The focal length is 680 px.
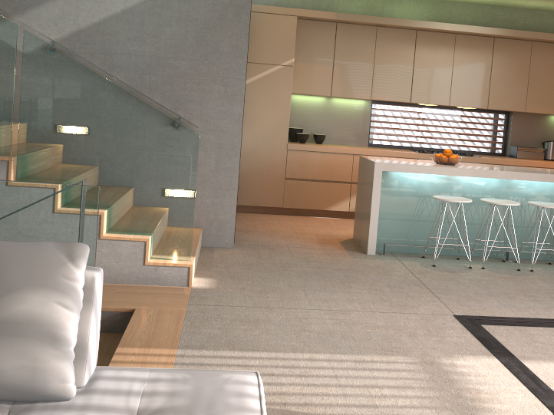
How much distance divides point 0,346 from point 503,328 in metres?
3.43

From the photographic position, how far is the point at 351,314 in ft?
15.2

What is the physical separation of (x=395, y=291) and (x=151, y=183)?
204 centimetres

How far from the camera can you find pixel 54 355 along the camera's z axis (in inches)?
87.3

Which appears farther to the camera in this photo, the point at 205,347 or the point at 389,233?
the point at 389,233

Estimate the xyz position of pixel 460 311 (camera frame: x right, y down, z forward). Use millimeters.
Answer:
(1324, 744, 4895)

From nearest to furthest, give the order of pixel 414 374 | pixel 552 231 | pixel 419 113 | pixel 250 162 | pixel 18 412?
1. pixel 18 412
2. pixel 414 374
3. pixel 552 231
4. pixel 250 162
5. pixel 419 113

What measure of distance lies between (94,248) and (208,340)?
1.29 meters

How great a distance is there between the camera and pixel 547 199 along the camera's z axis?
677cm

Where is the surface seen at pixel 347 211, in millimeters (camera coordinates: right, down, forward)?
(900, 47, 8578)

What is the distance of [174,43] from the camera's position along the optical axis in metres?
6.15

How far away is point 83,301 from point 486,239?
5204mm

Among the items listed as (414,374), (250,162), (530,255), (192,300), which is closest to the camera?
(414,374)

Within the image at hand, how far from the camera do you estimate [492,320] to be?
15.5 ft

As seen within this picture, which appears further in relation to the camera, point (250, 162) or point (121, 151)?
point (250, 162)

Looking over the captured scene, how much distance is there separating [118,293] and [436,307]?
2.25 meters

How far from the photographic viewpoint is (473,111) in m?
9.26

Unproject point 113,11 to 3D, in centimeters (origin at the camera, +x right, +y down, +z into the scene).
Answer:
(-148, -176, 608)

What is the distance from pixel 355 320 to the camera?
4535mm

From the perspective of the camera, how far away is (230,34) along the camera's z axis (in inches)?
243

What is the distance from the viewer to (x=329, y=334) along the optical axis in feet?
13.9

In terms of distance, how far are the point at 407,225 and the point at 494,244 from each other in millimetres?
935

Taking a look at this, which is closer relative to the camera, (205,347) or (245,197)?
(205,347)
